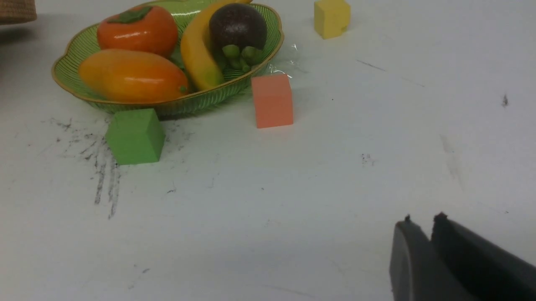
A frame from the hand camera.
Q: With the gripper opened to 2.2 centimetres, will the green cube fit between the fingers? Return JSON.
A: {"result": false}
